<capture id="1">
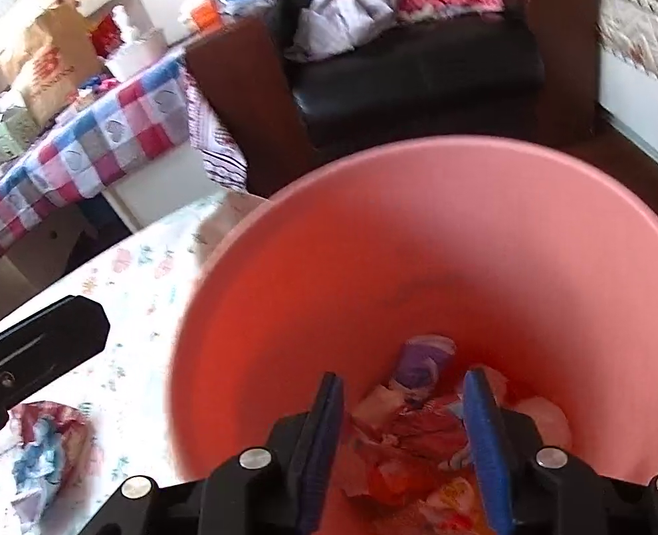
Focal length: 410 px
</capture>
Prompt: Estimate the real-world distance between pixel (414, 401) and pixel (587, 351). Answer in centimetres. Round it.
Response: ~14 cm

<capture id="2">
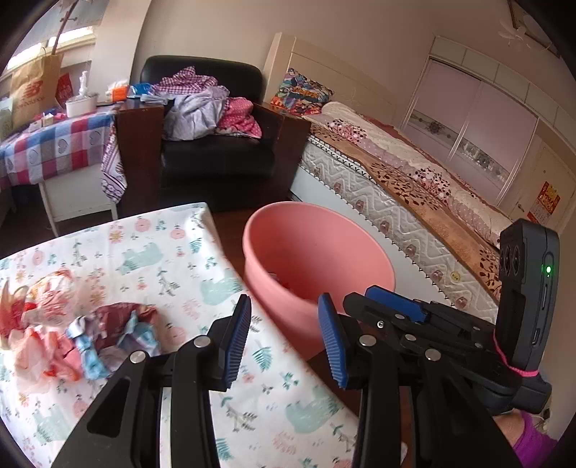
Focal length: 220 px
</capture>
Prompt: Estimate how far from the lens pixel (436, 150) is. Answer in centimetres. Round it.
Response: ~227 cm

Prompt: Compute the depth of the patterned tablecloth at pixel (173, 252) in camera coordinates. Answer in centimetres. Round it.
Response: ~26 cm

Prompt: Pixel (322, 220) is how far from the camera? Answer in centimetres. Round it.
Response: ~39 cm

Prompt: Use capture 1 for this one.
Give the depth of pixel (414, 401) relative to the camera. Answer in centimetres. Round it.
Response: ~29 cm

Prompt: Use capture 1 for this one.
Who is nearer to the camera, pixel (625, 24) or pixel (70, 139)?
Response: pixel (625, 24)

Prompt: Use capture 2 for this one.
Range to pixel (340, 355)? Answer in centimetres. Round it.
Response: ~7 cm

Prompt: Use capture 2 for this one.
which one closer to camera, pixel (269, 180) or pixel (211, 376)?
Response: pixel (211, 376)

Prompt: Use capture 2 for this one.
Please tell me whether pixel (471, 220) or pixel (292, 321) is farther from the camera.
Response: pixel (471, 220)

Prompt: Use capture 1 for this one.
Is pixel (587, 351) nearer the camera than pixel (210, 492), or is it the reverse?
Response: pixel (210, 492)

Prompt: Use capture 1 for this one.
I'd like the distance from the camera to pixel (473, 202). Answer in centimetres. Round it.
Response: ~22 cm

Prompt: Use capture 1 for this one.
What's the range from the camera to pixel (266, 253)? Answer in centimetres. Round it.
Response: ~23 cm

